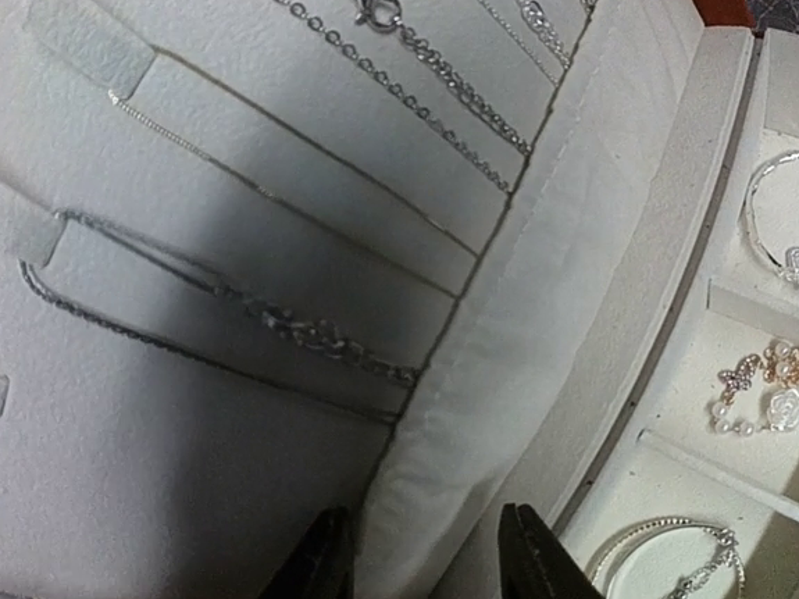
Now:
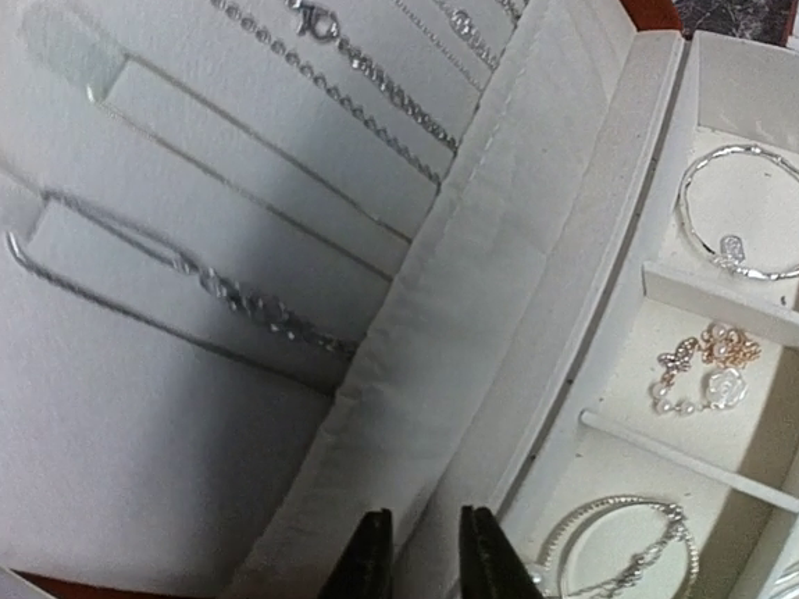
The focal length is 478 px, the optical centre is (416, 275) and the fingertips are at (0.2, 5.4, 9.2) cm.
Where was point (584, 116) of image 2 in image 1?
[656, 119]
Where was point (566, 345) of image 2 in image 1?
[631, 365]
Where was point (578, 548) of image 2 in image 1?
[625, 568]
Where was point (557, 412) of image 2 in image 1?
[618, 436]
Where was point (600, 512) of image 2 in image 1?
[651, 533]
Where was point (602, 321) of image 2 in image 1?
[669, 341]
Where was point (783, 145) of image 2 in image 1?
out of view
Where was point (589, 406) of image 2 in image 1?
[648, 425]
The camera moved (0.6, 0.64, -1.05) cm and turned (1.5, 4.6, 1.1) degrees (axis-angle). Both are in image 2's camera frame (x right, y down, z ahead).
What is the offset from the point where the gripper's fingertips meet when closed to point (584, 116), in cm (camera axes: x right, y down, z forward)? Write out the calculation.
Same point in image 1: (656, 119)
Lens distortion: too large to triangulate
Estimated depth ≈ 13.6 cm
Right of the camera ≈ 5.2 cm
Down from the camera ≈ -4.9 cm
From the fingertips = (right, down, depth) - fingertips = (5.2, -4.9, 13.6) - (0.2, 5.4, 9.2) = (5.0, -10.3, 4.4) cm
Is that point where the fingertips would close? no
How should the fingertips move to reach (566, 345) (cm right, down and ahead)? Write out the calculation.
Same point in image 1: (631, 365)
Lens distortion: too large to triangulate
Estimated depth ≈ 12.8 cm
Right of the camera ≈ 4.2 cm
Down from the camera ≈ 1.9 cm
From the fingertips = (right, down, depth) - fingertips = (4.2, 1.9, 12.8) - (0.2, 5.4, 9.2) = (4.0, -3.5, 3.6) cm
Is that point where the fingertips would close? no
